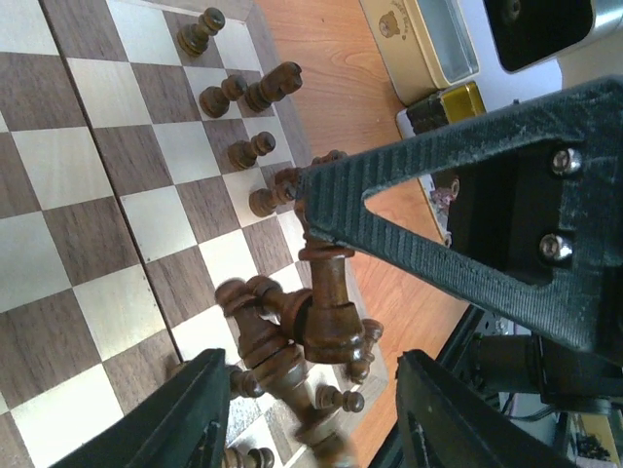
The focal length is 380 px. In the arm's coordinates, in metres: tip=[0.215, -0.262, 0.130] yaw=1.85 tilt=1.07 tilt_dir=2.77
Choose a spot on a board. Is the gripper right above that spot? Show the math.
Board: pixel (127, 216)
Spot straight below the gripper: (268, 374)
Offset right in the picture: about -0.018 m
Offset up in the picture: about 0.062 m
Picture right, in the arm's axes = (cos(yaw), sin(yaw)) = (cos(1.85), sin(1.85)) = (-0.276, 0.961)
Picture up, in the arm's axes = (-sin(yaw), cos(yaw)) = (-0.961, -0.276)
Move = offset right * picture right + offset up * picture up = -0.018 * (-0.276, 0.961) + 0.062 * (-0.961, -0.276) = (-0.055, -0.034) m
Goal = tip + move = (0.215, -0.262) + (-0.055, -0.034) = (0.160, -0.296) m
Length of the move = sqrt((-0.055)^2 + (-0.034)^2) = 0.065 m
Lined up (within 0.02 m)? 0.065 >= 0.02, so no
